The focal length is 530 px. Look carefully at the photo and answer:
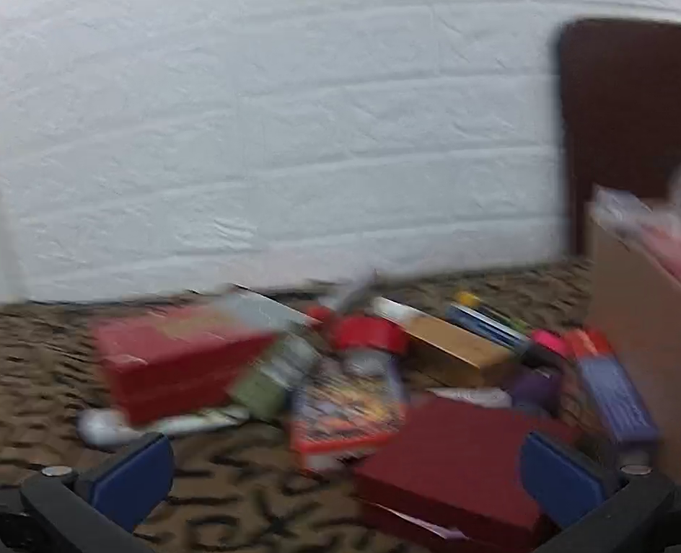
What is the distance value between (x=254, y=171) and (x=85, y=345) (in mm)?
209

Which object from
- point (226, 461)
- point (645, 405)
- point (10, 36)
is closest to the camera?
point (645, 405)

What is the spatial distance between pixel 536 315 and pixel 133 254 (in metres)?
0.369

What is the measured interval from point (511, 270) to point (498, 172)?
0.089 meters

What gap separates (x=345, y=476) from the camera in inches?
8.90

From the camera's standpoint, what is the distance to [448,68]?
1.423 feet

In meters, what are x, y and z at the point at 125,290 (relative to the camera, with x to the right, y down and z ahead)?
(-0.215, 0.012, 0.507)

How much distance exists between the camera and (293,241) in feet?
1.597

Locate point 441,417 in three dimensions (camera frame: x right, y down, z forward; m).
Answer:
(0.042, 0.059, 0.215)

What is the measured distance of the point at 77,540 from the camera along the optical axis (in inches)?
2.47

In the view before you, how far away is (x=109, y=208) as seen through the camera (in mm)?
482

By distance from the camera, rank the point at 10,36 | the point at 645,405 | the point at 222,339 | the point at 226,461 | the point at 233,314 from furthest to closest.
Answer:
the point at 10,36 > the point at 233,314 > the point at 222,339 > the point at 226,461 > the point at 645,405

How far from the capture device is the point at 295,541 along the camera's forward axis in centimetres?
19.2

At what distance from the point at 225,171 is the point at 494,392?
1.045 feet

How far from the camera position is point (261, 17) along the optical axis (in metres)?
0.425

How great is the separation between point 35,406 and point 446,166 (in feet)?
1.247

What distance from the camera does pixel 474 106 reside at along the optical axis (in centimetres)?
44.3

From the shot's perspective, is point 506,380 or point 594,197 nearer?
point 506,380

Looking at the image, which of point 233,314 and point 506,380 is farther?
point 233,314

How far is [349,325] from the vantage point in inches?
11.80

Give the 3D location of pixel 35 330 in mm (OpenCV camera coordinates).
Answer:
(-279, 46, 432)

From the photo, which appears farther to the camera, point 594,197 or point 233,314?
point 594,197

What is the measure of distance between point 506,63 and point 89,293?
0.458 m
